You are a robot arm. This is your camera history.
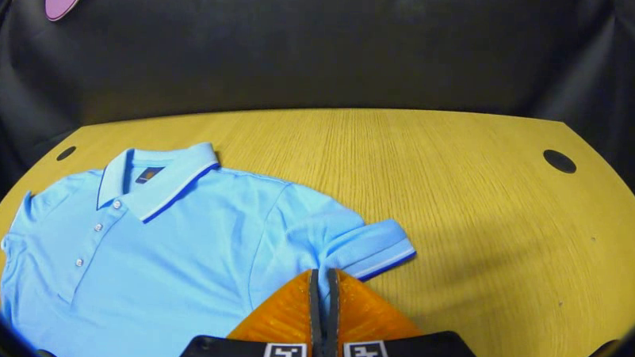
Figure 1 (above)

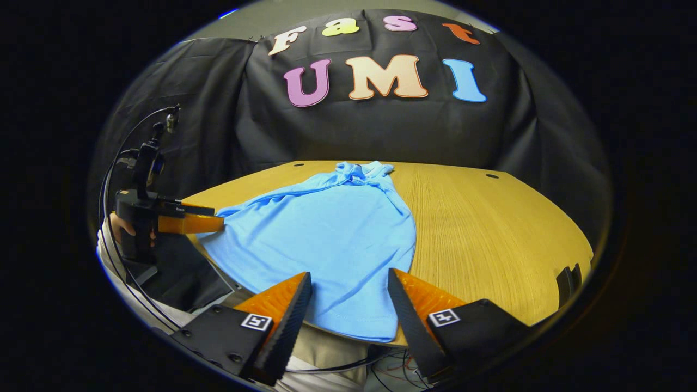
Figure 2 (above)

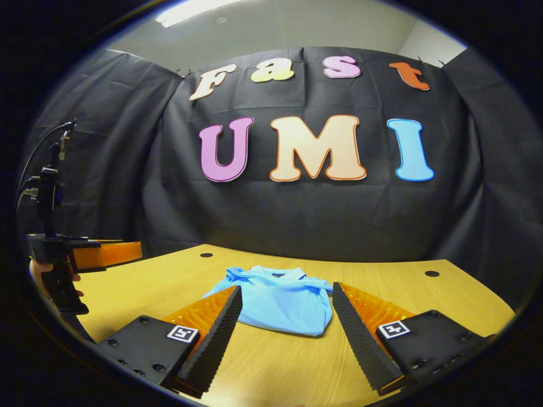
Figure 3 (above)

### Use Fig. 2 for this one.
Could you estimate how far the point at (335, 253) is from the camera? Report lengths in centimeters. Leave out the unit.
19.2

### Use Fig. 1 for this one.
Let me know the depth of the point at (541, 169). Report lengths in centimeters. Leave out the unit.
22.0

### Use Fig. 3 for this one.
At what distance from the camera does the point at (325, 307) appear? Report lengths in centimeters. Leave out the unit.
31.8

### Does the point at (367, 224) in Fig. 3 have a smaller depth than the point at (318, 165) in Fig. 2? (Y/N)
Y

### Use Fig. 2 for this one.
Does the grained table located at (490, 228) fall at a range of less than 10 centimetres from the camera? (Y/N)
N

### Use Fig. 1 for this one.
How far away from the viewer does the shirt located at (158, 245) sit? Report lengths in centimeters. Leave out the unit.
17.7

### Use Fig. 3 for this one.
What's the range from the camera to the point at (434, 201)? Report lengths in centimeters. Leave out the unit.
47.1

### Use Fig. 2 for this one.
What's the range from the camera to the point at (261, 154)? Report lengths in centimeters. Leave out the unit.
92.0

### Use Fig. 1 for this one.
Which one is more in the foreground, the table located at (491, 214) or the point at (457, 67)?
table located at (491, 214)

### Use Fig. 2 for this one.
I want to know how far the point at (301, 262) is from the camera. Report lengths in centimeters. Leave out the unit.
17.7

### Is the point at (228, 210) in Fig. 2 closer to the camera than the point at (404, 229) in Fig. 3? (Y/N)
Y

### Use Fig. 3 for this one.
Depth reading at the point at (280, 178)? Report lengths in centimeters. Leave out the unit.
67.1

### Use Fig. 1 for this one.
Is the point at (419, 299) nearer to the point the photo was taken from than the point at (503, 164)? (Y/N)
Y

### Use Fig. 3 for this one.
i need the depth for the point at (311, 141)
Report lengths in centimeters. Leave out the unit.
64.3

